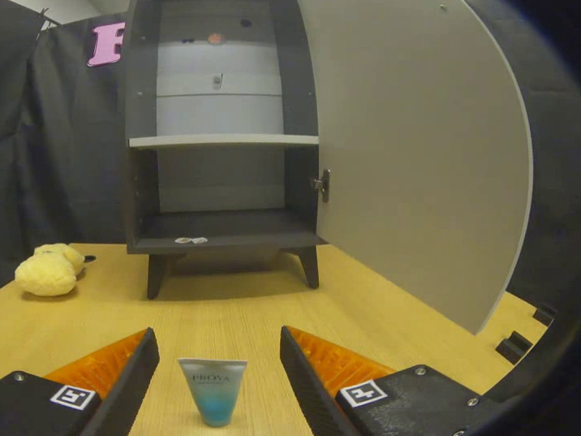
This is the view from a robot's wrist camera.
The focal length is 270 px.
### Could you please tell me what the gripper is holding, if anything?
The gripper doesn't appear to be holding anything, as its jaws are open.

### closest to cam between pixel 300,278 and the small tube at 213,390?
The small tube at 213,390.

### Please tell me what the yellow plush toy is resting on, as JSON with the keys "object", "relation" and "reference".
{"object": "yellow plush toy", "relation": "on", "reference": "table"}

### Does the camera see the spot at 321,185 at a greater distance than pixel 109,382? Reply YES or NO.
YES.

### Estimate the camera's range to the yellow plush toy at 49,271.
32.7cm.

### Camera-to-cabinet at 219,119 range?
62.5cm.

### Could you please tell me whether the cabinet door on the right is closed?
No, the cabinet door on the right is open.

